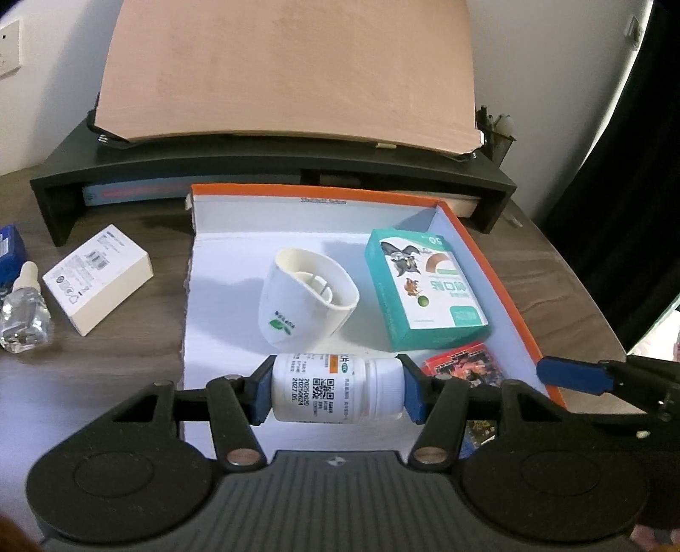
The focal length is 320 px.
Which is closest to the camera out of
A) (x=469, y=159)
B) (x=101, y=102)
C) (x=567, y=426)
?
(x=567, y=426)

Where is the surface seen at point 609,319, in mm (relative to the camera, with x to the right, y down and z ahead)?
(647, 70, 548)

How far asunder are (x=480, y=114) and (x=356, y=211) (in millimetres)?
305

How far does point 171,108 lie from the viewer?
0.200 metres

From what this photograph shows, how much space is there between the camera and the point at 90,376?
15.5cm

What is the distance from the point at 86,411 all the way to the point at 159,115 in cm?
22.4

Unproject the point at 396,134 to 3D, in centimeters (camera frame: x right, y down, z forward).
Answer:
(5.4, -14.6, 26.8)

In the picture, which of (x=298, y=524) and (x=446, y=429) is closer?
(x=298, y=524)

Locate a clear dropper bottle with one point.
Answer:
(24, 316)

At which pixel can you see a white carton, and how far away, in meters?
(98, 278), 0.175 meters

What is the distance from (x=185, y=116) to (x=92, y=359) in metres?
0.195

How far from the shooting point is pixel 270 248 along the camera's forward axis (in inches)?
10.30

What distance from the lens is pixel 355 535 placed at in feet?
0.128

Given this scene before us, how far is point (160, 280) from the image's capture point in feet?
0.715

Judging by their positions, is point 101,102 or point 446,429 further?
point 101,102

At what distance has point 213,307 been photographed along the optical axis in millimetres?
212

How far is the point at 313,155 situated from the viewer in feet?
0.771

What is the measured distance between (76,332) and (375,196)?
0.270m

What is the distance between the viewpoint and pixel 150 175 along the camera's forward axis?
0.658 ft
